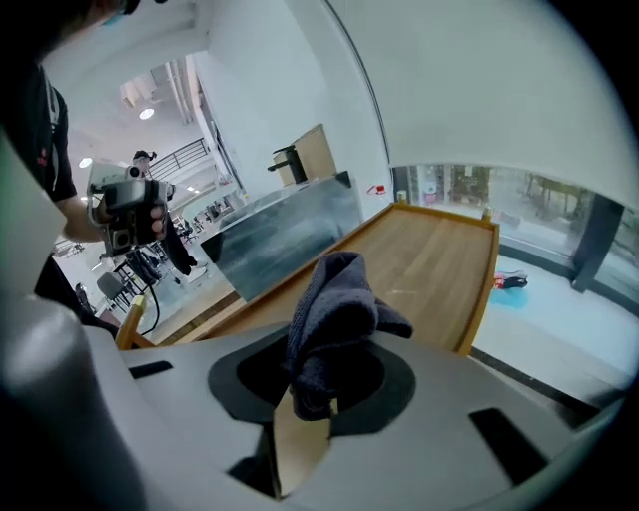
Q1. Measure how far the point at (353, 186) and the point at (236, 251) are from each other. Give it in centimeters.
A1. 45

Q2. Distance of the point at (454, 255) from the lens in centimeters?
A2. 22

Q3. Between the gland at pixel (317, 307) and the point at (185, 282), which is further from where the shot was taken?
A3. Not in the image.

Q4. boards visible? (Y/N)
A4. Y.

